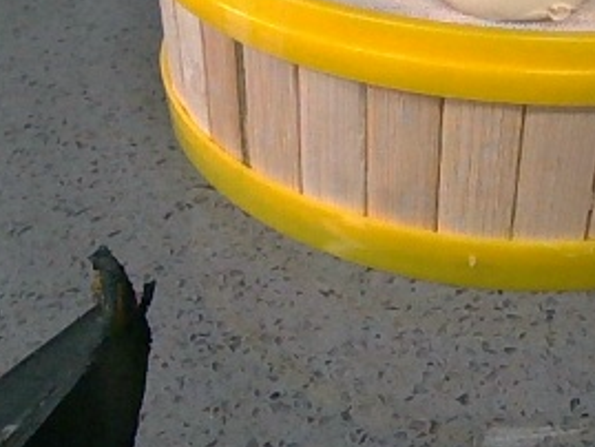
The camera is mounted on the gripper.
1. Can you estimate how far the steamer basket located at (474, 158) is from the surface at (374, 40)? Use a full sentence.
The direct distance between the surface at (374, 40) and the steamer basket located at (474, 158) works out to 3.4 cm.
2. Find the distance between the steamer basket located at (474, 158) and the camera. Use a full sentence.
Looking through the camera, the steamer basket located at (474, 158) is about 19.0 cm away.
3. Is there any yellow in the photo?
Yes, there is some bright yellow in the photo.
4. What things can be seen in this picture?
There is a round slatted basket with a pale, bun-like item partly visible in it, a grey surface, and a dark gripper finger.
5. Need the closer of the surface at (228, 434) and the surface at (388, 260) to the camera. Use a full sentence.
For the surface at (228, 434) versus the surface at (388, 260), closer to the camera is the surface at (228, 434).
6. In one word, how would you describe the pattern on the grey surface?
Speckled
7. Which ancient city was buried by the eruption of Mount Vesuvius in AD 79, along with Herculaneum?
The Roman city of Pompeii was buried by that eruption.
